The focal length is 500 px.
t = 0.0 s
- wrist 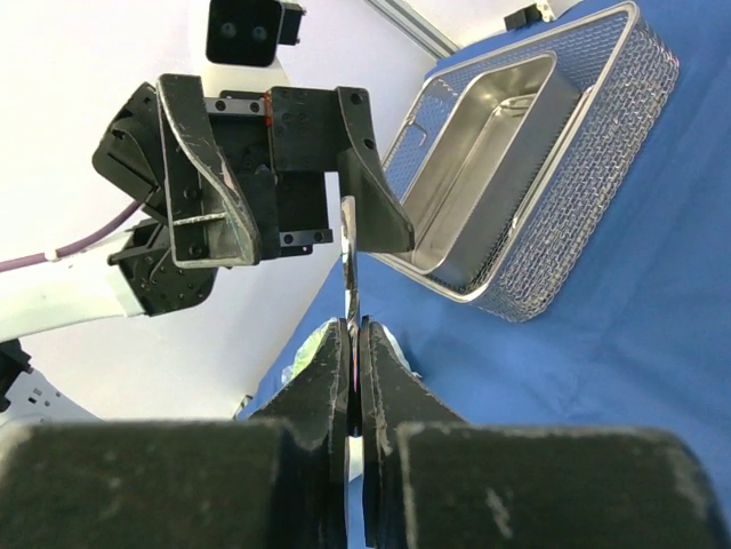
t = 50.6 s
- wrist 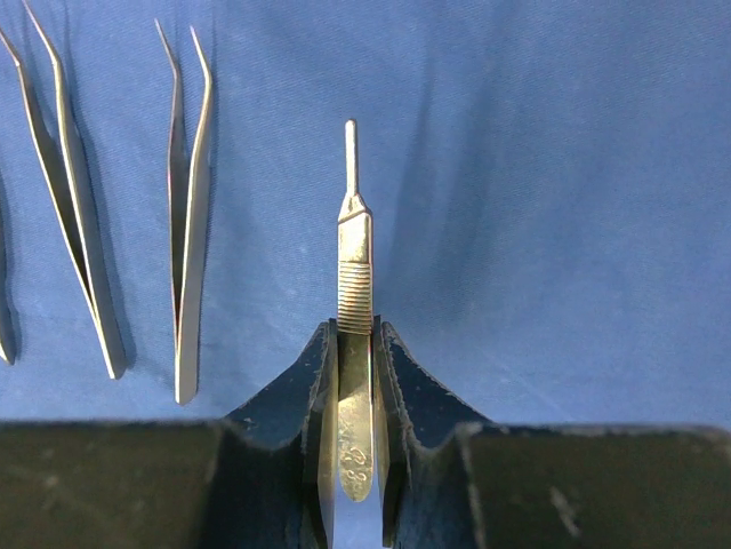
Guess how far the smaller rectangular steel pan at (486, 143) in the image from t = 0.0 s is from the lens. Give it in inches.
Roughly 22.2 inches.
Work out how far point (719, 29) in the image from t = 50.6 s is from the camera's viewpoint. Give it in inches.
Roughly 5.2 inches.
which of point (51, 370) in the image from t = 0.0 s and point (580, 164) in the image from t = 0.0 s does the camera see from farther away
Point (51, 370) in the image from t = 0.0 s.
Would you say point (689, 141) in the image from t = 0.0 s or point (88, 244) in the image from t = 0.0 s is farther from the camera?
Point (88, 244) in the image from t = 0.0 s.
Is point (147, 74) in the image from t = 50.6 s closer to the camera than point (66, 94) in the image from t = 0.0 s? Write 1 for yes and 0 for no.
1
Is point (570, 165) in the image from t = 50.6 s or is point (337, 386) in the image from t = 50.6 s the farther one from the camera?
Point (570, 165) in the image from t = 50.6 s.
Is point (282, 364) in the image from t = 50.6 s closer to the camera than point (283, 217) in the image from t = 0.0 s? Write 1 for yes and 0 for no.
1
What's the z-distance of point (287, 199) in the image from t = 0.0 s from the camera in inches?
Roughly 11.8 inches.
